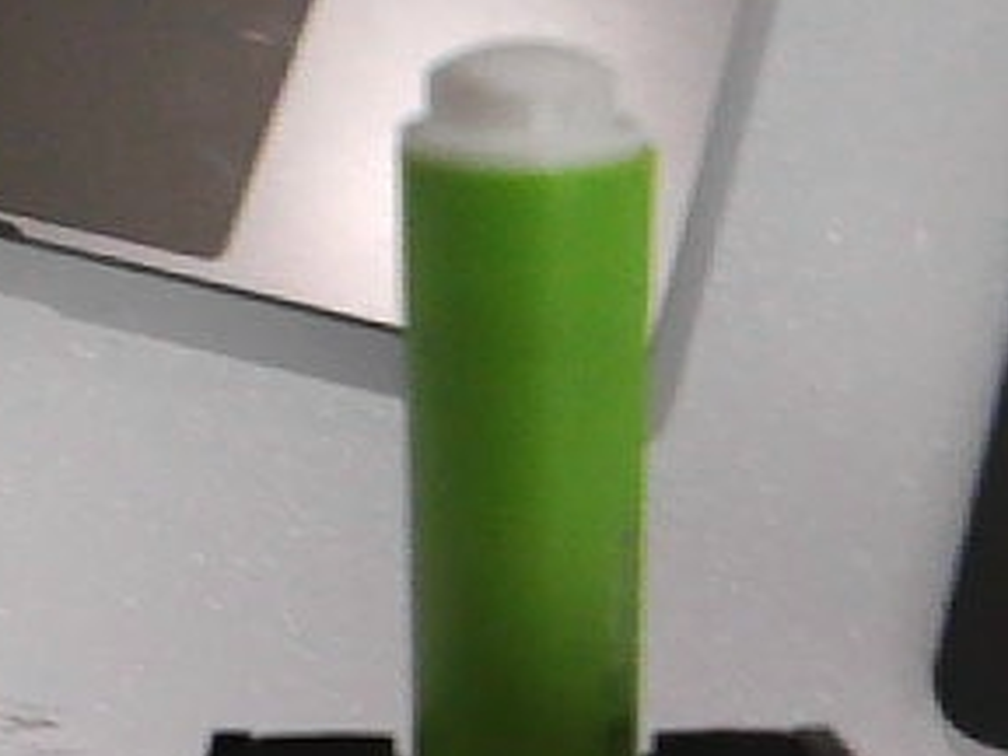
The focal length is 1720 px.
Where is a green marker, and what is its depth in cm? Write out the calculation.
Position in the image: (526, 656)
Endpoints: (414, 661), (638, 661)
Size in pixels = 638 − 414 = 224 px
Physical size ≈ 1.4 cm
Depth = focal length × physical size ÷ size in pixels = 1720 × 1.4 ÷ 224 = 10.8 cm
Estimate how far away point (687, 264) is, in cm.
33.3
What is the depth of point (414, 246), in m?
0.094
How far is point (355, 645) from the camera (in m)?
0.313
